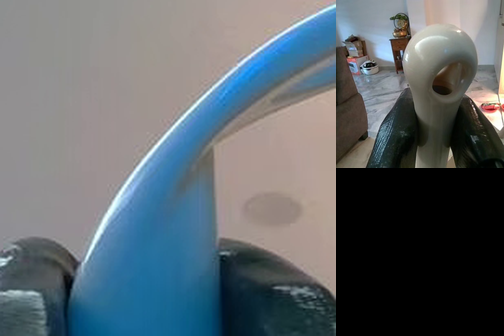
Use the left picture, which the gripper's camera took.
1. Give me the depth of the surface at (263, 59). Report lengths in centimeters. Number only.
8.4
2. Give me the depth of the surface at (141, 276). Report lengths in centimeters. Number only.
7.6
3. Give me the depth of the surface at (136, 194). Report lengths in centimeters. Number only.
8.0
